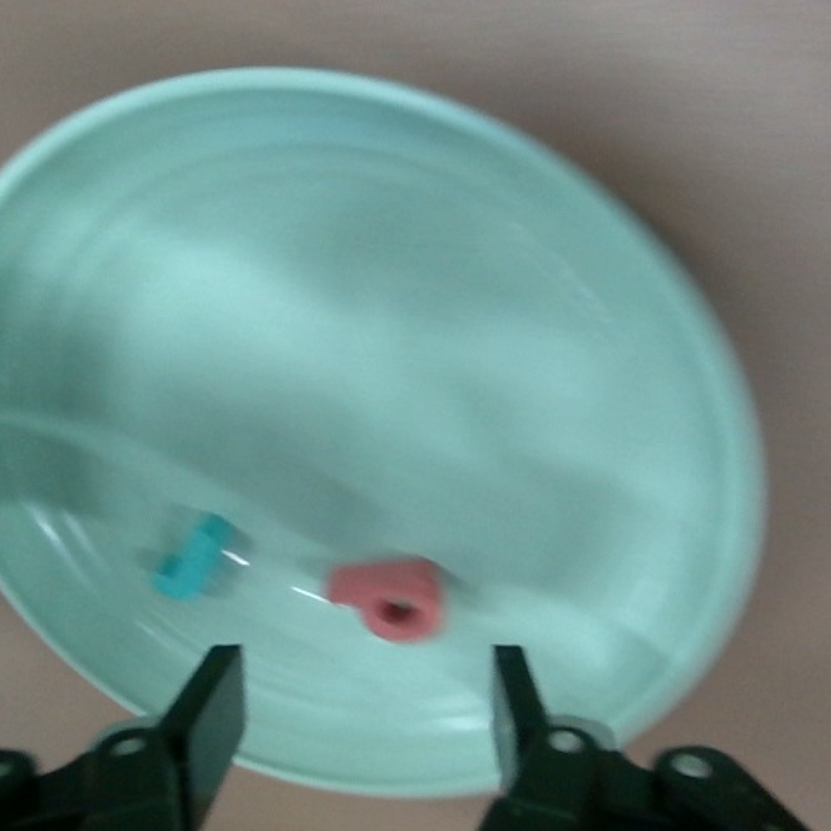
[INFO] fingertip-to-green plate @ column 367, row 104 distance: 12.8 cm.
